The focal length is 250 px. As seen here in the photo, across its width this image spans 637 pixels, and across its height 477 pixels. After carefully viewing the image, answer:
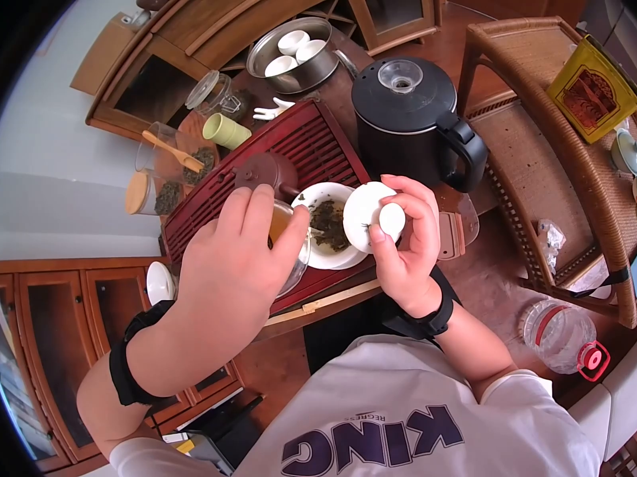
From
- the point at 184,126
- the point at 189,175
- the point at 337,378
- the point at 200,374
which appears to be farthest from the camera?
the point at 184,126

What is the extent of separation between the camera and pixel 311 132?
0.333 meters

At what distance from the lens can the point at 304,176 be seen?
33.6 centimetres

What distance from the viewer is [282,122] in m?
0.354

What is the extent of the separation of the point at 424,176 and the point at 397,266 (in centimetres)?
14.2

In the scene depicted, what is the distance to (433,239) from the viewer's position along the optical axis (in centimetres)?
20.1

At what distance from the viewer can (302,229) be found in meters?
0.199

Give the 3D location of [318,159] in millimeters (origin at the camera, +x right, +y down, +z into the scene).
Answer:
(-2, -110, 329)

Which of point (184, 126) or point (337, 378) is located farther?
point (184, 126)

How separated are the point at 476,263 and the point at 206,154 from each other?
94.2 cm

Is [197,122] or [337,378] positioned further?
[197,122]

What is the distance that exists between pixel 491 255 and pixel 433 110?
2.707 ft

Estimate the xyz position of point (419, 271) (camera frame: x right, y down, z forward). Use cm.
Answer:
(9.5, 3.1, 21.6)

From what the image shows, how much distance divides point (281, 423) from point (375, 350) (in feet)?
0.622

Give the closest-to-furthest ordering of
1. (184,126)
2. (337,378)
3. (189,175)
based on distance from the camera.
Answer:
(337,378) → (189,175) → (184,126)

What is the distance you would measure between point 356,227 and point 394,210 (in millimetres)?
36

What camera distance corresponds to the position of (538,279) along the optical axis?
56.0 centimetres

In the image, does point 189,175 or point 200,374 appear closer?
point 200,374

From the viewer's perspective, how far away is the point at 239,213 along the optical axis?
17.3cm

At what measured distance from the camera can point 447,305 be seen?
0.251m

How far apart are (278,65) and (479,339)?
531 millimetres

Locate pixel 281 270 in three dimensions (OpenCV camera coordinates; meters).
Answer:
(-0.027, 0.023, 0.175)

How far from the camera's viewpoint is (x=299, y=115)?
1.127 feet
